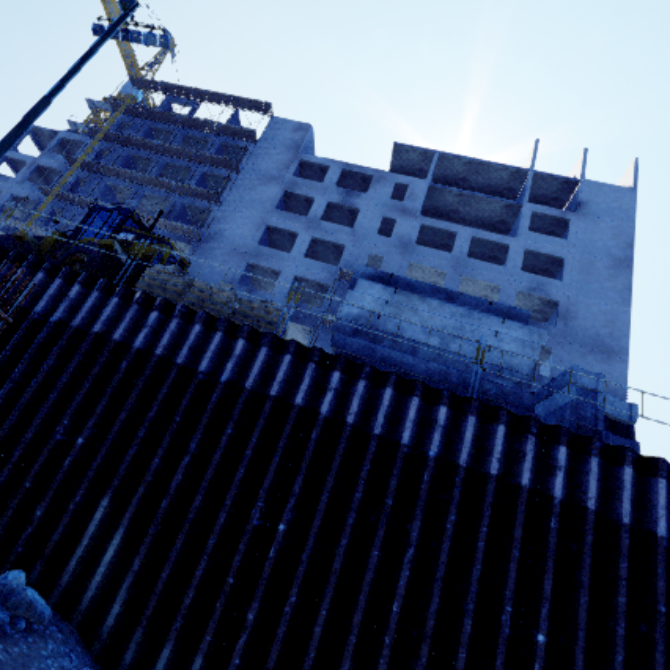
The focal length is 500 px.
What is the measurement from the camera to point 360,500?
8788 millimetres

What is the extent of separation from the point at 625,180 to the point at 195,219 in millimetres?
38125

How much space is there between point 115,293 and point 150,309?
0.89 metres

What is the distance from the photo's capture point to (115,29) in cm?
1626

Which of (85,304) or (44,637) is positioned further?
(85,304)

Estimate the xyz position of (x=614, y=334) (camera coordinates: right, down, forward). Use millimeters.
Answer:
(18970, -345, 37338)

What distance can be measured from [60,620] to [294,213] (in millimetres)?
41542

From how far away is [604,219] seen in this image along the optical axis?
41845 mm

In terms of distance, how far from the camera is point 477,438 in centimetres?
941

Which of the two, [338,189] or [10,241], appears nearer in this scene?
[10,241]

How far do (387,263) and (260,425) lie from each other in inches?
1248

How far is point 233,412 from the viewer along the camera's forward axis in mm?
9350

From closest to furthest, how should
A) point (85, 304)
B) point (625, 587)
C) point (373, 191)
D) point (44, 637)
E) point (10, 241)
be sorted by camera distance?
1. point (44, 637)
2. point (625, 587)
3. point (85, 304)
4. point (10, 241)
5. point (373, 191)

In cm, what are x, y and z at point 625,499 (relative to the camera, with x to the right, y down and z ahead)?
(456, 255, 895)

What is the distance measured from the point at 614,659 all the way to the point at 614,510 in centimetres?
205

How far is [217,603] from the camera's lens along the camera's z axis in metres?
8.03

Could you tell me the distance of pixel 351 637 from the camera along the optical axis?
794 centimetres

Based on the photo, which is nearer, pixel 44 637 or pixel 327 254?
pixel 44 637

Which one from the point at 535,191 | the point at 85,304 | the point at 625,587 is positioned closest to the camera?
the point at 625,587

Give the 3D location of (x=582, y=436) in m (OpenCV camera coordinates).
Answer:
(4.22, 1.68, 9.49)

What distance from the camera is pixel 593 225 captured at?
41.6 meters

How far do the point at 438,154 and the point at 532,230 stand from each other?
1041 centimetres

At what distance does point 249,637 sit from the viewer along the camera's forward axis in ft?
25.9
